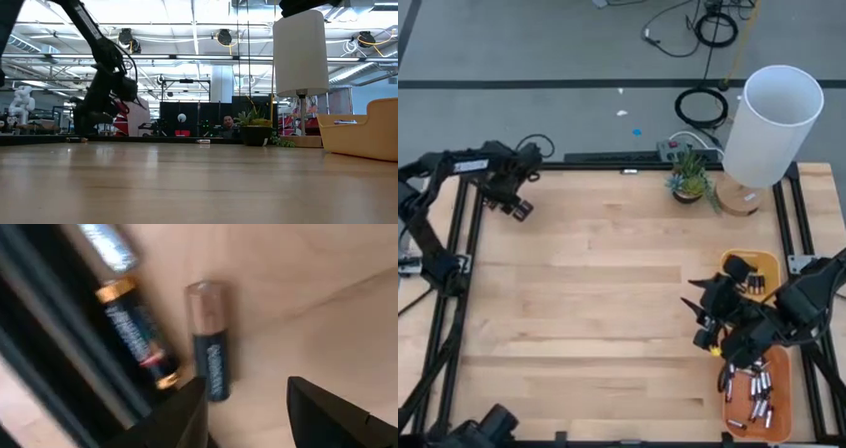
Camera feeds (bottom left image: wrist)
the black frame rail near (25,346) gripper-relative location ... Left 10.7 centimetres, up 0.0 centimetres and forward 4.5 centimetres.
